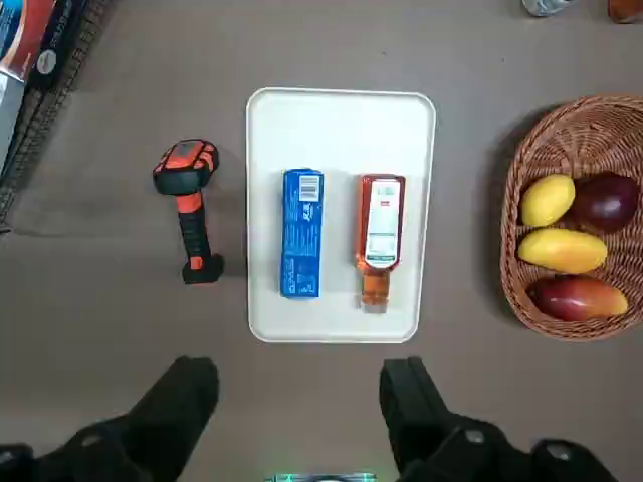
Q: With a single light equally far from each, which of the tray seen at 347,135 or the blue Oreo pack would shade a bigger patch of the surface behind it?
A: the tray
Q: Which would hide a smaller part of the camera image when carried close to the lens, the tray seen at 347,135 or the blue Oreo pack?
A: the blue Oreo pack
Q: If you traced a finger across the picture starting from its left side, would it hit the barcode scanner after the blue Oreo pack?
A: no
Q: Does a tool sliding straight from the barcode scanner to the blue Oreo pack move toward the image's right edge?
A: yes
